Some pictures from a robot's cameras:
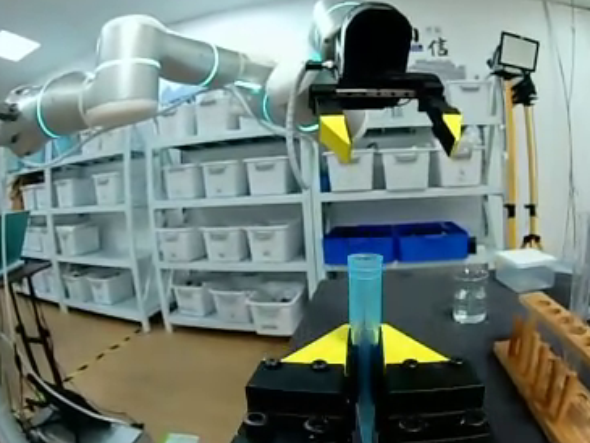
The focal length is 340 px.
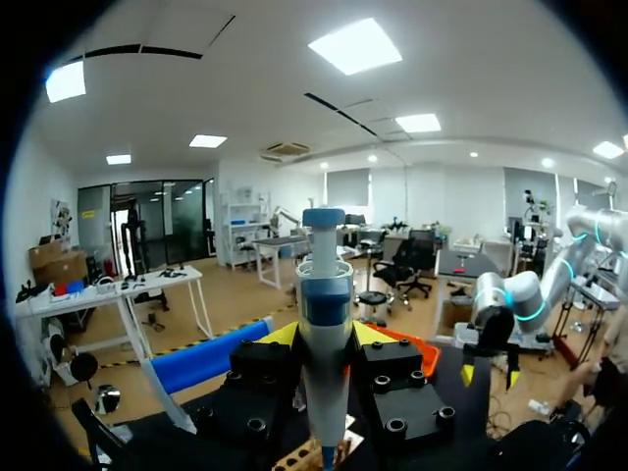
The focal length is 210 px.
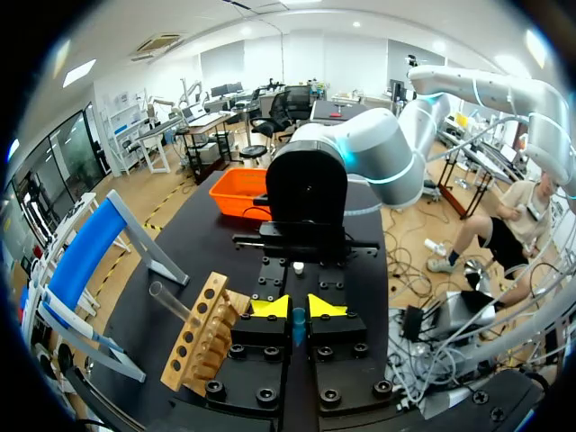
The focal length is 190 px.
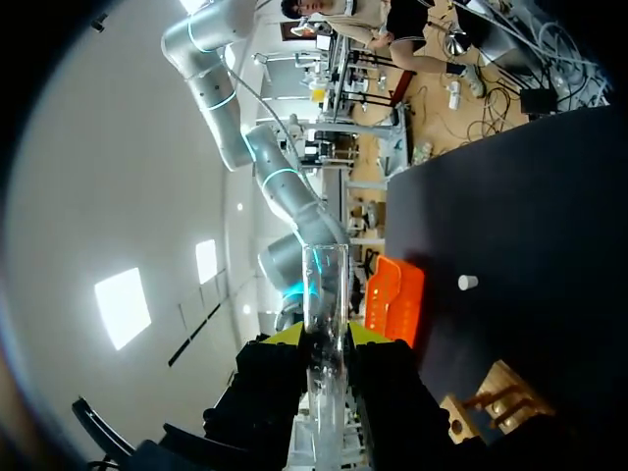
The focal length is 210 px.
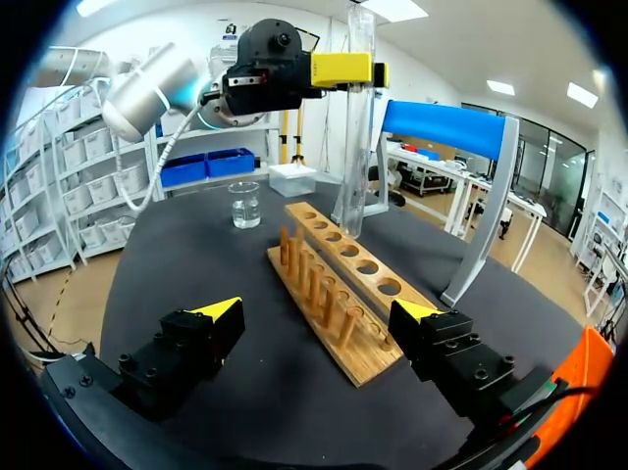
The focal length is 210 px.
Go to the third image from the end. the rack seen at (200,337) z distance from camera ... 0.8 ft
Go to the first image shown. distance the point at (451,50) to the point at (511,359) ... 8.4 ft
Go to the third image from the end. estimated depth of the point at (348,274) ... 1.4 ft
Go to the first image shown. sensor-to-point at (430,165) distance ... 6.1 ft
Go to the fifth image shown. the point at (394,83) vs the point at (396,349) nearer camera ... the point at (396,349)
